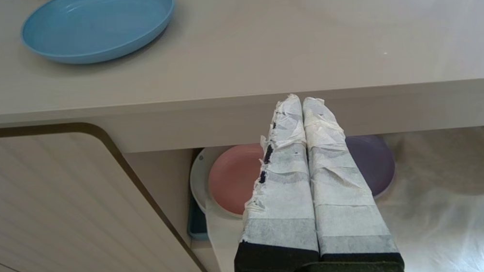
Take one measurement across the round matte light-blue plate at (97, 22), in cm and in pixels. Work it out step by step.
Real size ≈ 18.8 cm
Opposite edges: (23, 42), (174, 2)
Apparent size = √((174 - 23)² + (42 - 2)²) = 156 px
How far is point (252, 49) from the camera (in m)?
0.386
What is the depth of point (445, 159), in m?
0.752
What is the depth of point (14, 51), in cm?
40.6
